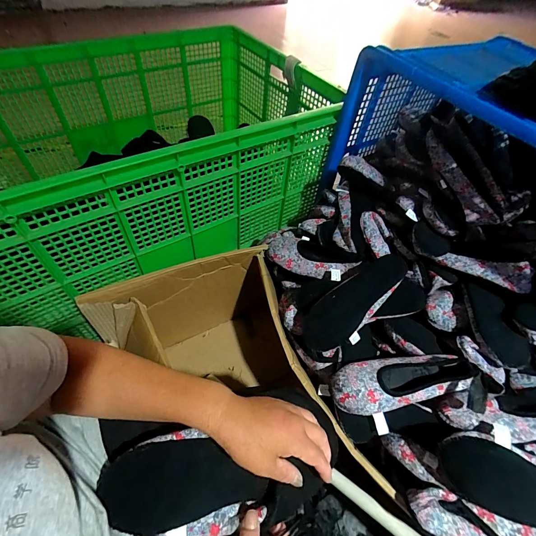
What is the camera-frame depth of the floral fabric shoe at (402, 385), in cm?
53.4
